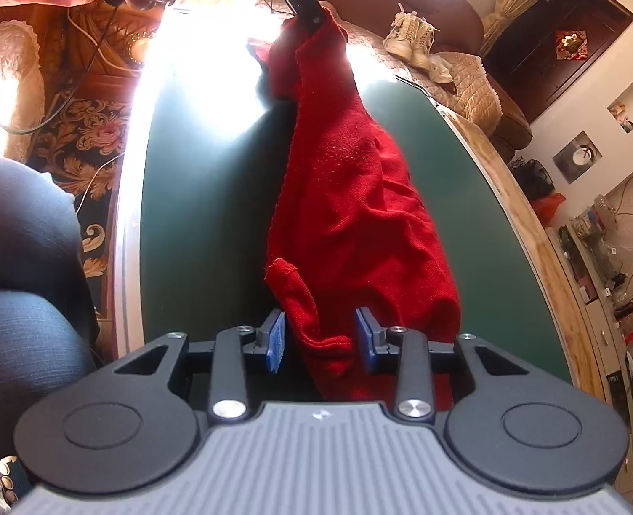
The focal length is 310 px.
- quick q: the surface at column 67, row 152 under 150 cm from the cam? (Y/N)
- Y
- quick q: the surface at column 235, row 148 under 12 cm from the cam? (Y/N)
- N
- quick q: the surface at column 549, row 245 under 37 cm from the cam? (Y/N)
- N
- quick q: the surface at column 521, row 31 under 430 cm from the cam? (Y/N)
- Y
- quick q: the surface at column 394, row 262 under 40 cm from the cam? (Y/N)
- Y
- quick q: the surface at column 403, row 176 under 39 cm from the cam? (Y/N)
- Y
